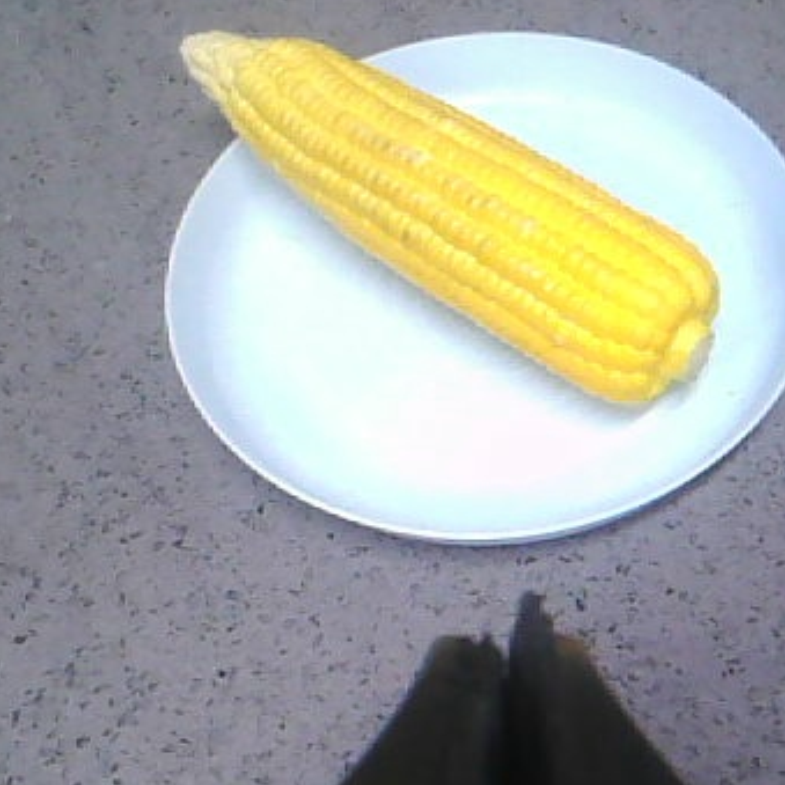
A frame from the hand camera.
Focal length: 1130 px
| estimated width of the corn near 589,285 | 4 cm |
